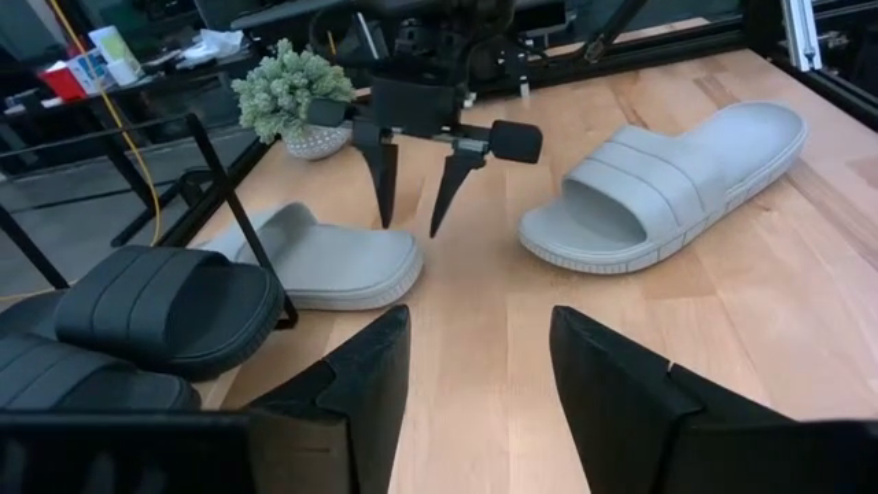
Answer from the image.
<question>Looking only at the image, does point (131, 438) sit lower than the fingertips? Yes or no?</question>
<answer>Yes</answer>
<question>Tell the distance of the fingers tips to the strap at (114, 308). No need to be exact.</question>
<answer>27 cm</answer>
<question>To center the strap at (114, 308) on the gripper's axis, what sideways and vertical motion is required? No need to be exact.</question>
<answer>22 cm to the left / 7 cm down</answer>
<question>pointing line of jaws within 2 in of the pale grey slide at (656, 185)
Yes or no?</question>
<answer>No</answer>
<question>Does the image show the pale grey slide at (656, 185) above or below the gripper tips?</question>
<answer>Above</answer>
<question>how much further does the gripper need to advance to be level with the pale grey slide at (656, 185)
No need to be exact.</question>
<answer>22 cm</answer>
